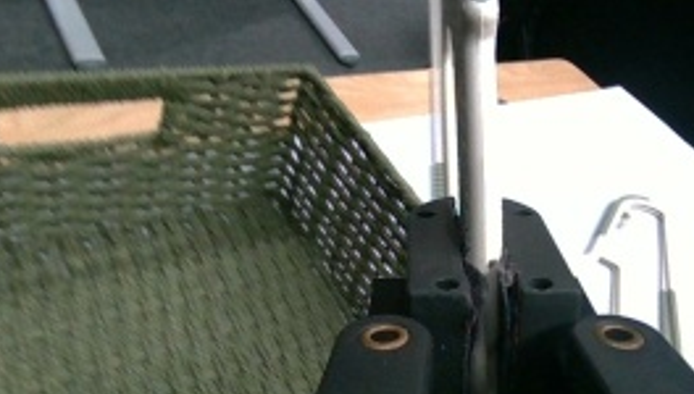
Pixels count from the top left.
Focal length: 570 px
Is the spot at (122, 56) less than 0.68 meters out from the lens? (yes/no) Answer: No
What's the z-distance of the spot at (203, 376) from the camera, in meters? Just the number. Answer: 0.32
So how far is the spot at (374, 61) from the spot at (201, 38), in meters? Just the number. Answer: 0.54
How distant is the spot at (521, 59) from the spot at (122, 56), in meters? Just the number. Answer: 1.13
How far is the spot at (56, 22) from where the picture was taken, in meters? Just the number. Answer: 1.55
